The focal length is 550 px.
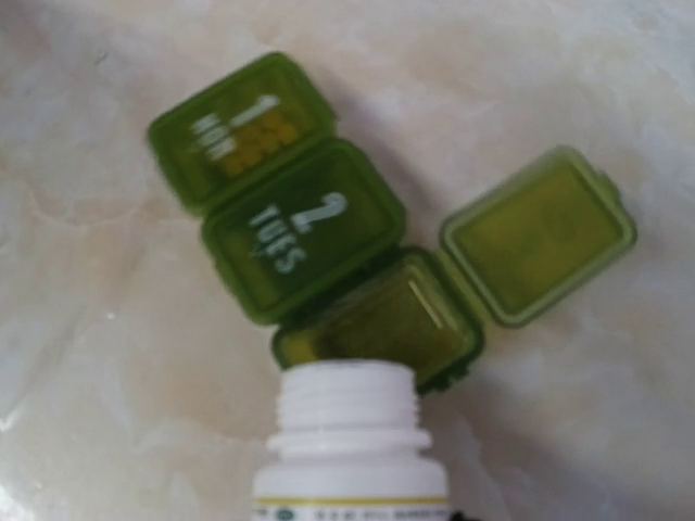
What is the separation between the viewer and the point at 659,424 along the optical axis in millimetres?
129

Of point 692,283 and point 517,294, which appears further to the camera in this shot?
point 692,283

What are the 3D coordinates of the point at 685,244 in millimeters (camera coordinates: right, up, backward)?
(100, 5, -145)

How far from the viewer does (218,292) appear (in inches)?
5.50

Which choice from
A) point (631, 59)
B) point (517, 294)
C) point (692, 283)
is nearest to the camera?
point (517, 294)

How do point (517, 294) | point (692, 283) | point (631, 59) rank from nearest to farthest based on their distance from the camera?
point (517, 294) → point (692, 283) → point (631, 59)

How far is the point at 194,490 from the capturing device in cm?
12.4

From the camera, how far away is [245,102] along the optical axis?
0.420 ft

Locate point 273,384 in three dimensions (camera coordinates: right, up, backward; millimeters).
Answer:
(-17, -30, -133)

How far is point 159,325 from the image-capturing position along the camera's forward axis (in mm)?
137

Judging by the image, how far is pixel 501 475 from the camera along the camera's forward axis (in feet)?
0.413

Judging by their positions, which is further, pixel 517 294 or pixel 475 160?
pixel 475 160

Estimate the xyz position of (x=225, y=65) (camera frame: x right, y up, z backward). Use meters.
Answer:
(-0.036, 0.060, -0.162)

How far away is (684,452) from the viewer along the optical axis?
12.7 centimetres

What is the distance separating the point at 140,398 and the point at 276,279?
5.0 centimetres

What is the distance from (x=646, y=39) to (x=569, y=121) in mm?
51

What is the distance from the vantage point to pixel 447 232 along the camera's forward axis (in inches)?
4.91

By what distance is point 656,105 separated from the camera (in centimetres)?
16.0

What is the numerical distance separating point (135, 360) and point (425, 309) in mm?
73

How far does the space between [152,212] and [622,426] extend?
0.448 feet

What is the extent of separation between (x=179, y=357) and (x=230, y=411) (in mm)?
19

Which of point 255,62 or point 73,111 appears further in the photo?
point 73,111

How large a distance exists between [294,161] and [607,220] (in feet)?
0.251
